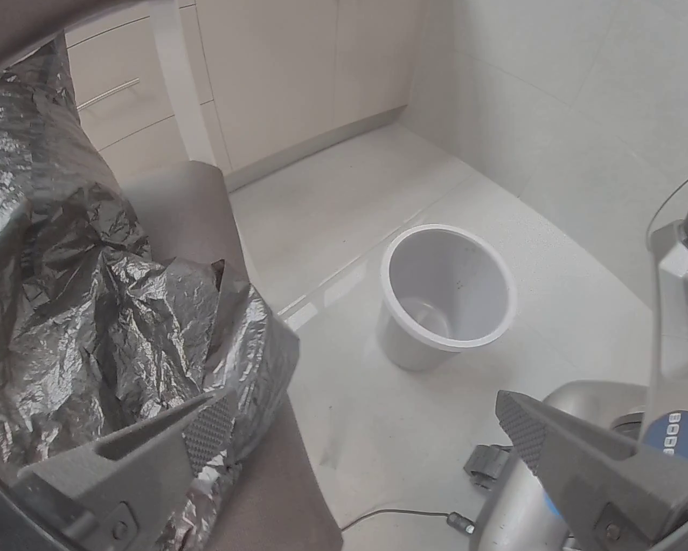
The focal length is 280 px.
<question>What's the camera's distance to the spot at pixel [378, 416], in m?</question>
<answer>0.538 m from the camera.</answer>
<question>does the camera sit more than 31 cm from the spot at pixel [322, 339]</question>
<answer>yes</answer>
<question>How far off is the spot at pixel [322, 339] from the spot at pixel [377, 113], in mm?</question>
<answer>Around 855 mm.</answer>
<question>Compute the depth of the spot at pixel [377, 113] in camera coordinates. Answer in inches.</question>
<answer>Approximately 38.0 in.</answer>
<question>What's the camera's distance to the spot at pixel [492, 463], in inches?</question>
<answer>The spot at pixel [492, 463] sits about 15.4 in away.</answer>
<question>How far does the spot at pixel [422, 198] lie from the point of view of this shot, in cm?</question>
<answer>90.8 cm, roughly.</answer>
